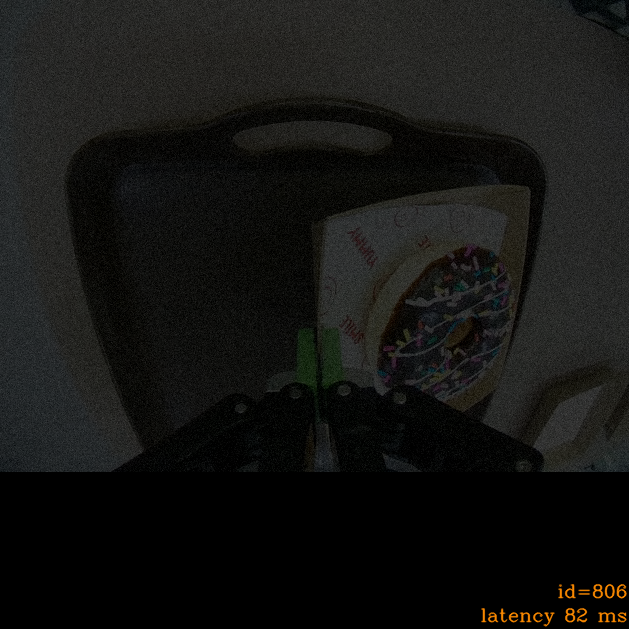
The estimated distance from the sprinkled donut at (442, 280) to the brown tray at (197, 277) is 5.8 inches.
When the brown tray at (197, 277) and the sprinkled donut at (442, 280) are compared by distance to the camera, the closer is the sprinkled donut.
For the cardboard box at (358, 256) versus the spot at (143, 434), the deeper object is the spot at (143, 434).
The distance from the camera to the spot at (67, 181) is 6.7 inches.
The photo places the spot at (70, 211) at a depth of 6.9 inches.
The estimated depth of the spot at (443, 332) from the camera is 6.3 inches.
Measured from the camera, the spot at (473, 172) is 8.0 inches away.
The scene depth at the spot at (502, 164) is 7.6 inches.
